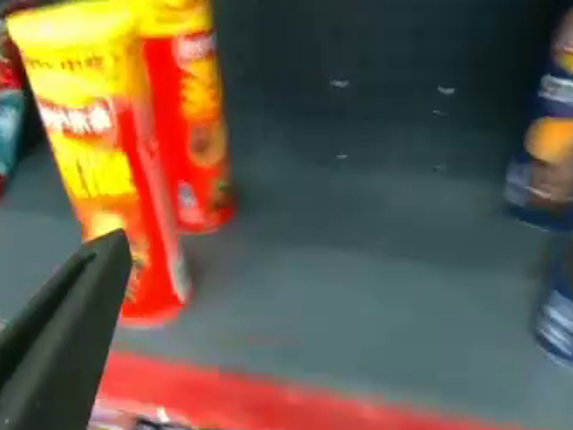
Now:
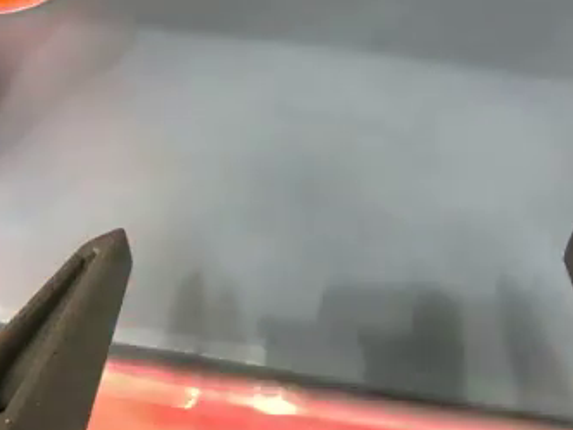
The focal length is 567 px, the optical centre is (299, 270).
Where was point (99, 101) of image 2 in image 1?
[245, 270]
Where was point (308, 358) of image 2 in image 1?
[342, 384]
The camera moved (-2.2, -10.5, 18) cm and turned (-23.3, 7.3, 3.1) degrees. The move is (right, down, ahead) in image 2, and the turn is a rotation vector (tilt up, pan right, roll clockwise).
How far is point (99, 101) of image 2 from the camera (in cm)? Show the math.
Same point in image 1: (245, 270)
Lens distortion: small
With the camera's turn undone = (245, 270) rotated by (23.3, -7.3, -3.1) degrees = (155, 28)
Shift in y = 28 - 101 = -73 px
Pixels from centre = 28 - 270 = -242 px
Depth = (focal length × move down - pixels from centre × move ahead) / shift = (567 × (-10.5) - (-242) × 18) / (-73) = (-5953.5 - (-4356)) / (-73) = -1597.5 / (-73) = 21.9 cm
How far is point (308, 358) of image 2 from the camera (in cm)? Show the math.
Same point in image 1: (342, 384)
Lens distortion: small
With the camera's turn undone = (342, 384) rotated by (23.3, -7.3, -3.1) degrees = (268, 149)
Shift in y = 149 - 358 = -209 px
Pixels from centre = 149 - 270 = -121 px
Depth = (focal length × move down - pixels from centre × move ahead) / shift = (567 × (-10.5) - (-121) × 18) / (-209) = (-5953.5 - (-2178)) / (-209) = -3775.5 / (-209) = 18.1 cm
